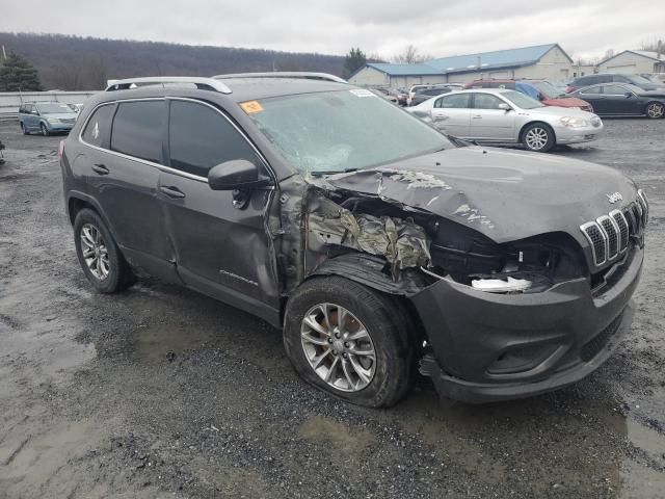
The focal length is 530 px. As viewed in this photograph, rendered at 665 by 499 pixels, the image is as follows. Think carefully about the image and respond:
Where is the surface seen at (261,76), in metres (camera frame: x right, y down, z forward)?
(-0.61, -1.48, 4.55)

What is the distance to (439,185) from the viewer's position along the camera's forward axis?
2779 millimetres

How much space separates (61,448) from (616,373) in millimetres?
3239

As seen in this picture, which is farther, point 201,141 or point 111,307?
point 111,307

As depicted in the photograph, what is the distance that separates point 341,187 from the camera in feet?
9.78

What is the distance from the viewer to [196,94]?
3730mm

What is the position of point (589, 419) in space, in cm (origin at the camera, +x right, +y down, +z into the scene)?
(138, 91, 287)

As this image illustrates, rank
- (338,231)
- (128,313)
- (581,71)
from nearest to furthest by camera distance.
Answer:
(338,231), (128,313), (581,71)

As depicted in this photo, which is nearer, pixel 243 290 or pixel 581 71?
pixel 243 290

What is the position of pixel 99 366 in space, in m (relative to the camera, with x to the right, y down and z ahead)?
(-1.63, 0.82, 3.74)

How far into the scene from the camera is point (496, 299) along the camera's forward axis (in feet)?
8.04

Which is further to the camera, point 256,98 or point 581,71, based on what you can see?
point 581,71

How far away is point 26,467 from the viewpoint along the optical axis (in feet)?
8.98

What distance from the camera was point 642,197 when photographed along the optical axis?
11.1ft

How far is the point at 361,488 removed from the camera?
2488 millimetres

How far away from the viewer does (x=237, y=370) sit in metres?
3.56

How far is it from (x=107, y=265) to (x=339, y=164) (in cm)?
274

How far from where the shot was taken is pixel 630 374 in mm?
3260

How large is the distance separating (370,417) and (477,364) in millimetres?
740

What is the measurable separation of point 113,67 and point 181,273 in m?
83.7

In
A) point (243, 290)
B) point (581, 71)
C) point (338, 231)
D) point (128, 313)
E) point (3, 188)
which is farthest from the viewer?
point (581, 71)

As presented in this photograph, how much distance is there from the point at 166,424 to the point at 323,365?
0.95 meters

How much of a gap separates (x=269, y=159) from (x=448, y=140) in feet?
5.52
